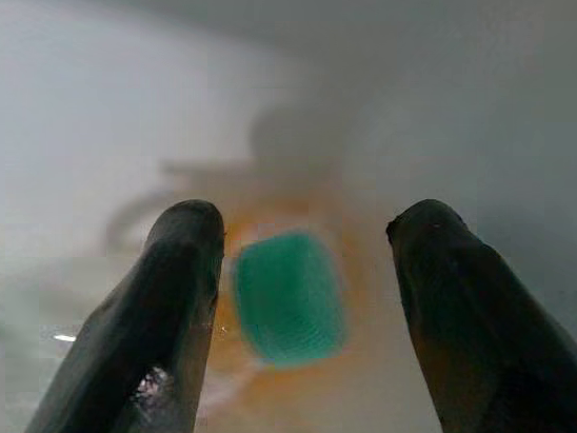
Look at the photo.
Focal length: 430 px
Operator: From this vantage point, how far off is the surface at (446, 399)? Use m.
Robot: roughly 0.073 m
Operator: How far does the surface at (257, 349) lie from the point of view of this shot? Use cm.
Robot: roughly 10.3 cm
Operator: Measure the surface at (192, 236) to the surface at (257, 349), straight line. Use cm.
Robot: roughly 3.9 cm
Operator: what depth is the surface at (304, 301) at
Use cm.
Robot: roughly 10.3 cm
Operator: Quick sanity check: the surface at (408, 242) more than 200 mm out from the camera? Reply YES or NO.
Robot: NO
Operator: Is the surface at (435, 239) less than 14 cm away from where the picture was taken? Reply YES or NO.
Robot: YES
